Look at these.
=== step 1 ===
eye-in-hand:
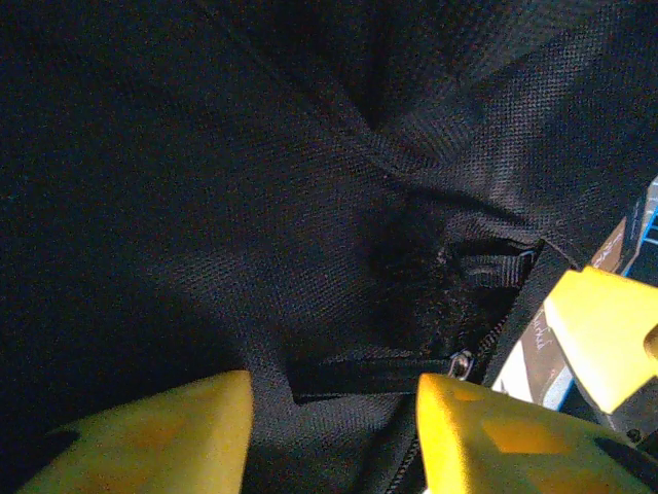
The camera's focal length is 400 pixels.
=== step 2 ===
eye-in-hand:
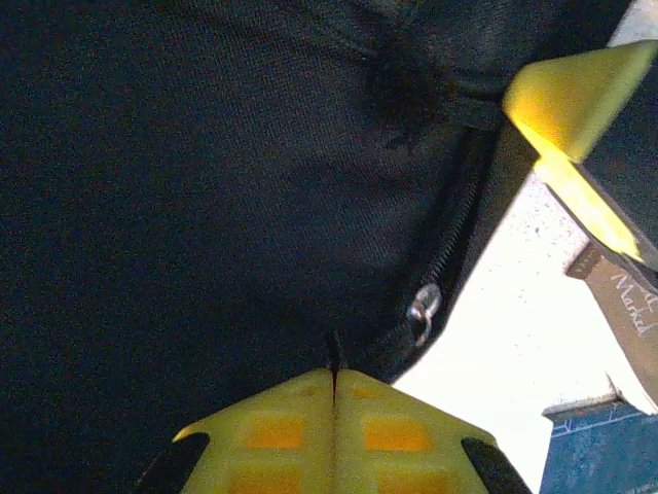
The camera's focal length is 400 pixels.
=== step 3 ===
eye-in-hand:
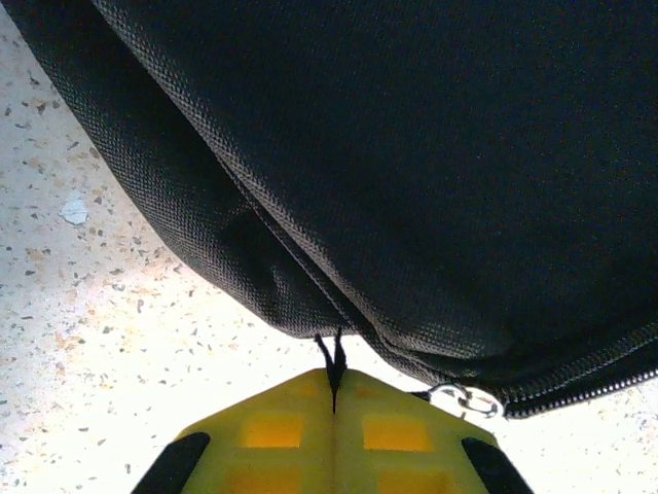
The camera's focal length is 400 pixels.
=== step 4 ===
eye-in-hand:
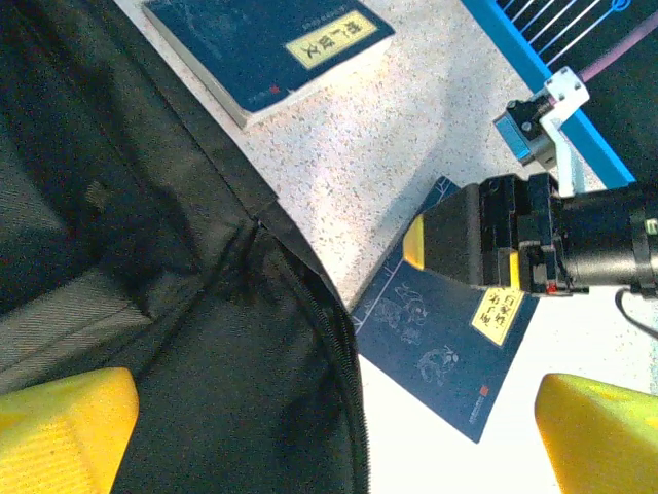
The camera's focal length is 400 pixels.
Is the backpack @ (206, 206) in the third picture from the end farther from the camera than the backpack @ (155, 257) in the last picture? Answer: No
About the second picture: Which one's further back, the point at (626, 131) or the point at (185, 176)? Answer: point at (185, 176)
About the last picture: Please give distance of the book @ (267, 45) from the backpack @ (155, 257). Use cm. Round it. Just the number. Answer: 22
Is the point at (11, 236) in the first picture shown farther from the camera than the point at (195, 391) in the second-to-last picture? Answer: No
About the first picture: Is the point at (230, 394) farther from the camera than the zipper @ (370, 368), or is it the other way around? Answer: zipper @ (370, 368)
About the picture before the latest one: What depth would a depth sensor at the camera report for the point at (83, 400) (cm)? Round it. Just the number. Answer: 14
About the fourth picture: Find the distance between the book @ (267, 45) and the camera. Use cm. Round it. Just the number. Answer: 34
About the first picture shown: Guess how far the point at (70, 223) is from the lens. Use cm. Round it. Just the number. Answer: 7
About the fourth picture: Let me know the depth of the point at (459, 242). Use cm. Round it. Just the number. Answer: 23
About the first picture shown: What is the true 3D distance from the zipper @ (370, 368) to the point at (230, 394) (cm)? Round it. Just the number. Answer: 4
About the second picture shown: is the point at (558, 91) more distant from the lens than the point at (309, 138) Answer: No
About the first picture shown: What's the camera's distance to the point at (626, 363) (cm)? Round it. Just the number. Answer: 16
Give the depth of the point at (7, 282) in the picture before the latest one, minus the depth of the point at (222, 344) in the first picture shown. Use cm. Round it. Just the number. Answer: 4
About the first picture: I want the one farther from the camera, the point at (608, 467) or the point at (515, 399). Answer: point at (515, 399)
